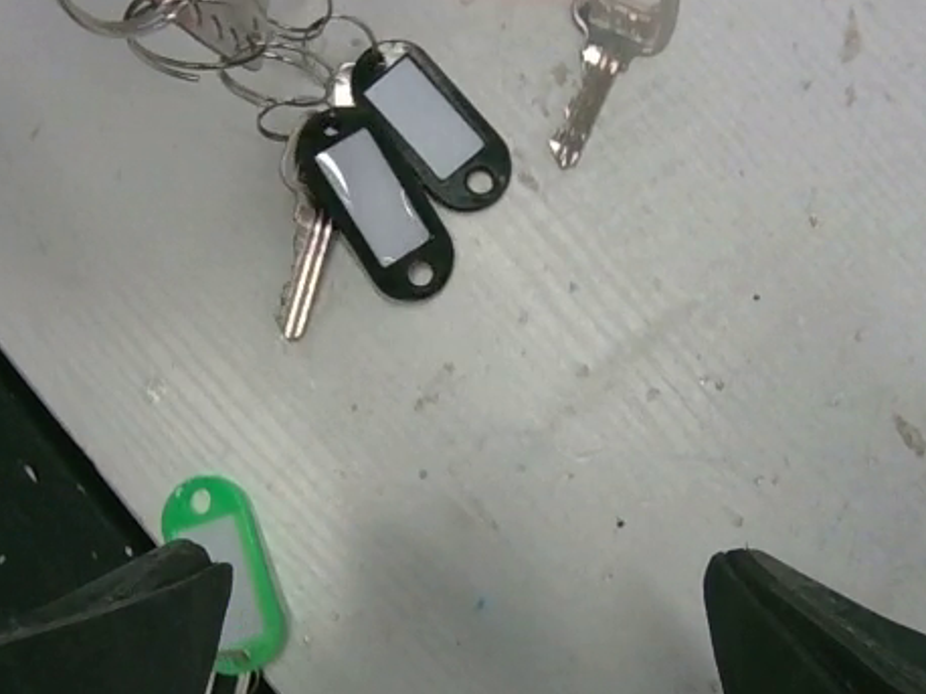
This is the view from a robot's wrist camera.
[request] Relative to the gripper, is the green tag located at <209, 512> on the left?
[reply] Yes
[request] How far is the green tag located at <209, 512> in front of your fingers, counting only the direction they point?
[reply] In the gripper's forward direction, the gap from the tips to the green tag located at <209, 512> measures 4.4 centimetres.
